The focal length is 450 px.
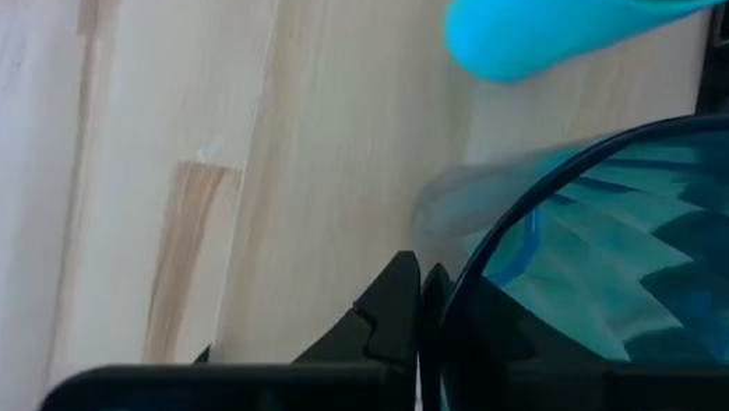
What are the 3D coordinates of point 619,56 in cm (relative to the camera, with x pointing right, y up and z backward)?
(18.2, 10.6, -31.2)

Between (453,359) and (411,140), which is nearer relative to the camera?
(453,359)

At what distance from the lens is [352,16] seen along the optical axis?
303 mm

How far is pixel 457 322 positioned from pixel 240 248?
0.254m

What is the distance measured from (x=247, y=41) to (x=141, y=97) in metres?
0.079

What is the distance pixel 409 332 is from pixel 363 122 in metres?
0.249

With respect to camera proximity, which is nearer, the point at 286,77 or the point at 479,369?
the point at 479,369

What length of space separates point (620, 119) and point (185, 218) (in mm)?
312

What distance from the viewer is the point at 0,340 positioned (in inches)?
11.84

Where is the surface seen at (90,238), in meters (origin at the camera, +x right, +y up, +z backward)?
(-0.179, -0.021, -0.302)

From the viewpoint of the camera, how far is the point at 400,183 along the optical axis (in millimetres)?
310

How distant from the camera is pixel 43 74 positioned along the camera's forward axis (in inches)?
11.59

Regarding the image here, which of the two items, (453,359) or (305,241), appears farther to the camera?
(305,241)

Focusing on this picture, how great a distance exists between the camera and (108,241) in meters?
0.303

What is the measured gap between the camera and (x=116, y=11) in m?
0.296

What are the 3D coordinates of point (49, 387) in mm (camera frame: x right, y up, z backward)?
(-206, -120, -305)

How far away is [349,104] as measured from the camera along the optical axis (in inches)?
12.03

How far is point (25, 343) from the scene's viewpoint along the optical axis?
302 mm

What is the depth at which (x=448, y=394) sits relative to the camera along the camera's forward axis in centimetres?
8.3

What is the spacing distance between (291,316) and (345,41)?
7.51 inches

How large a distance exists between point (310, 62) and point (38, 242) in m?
0.212
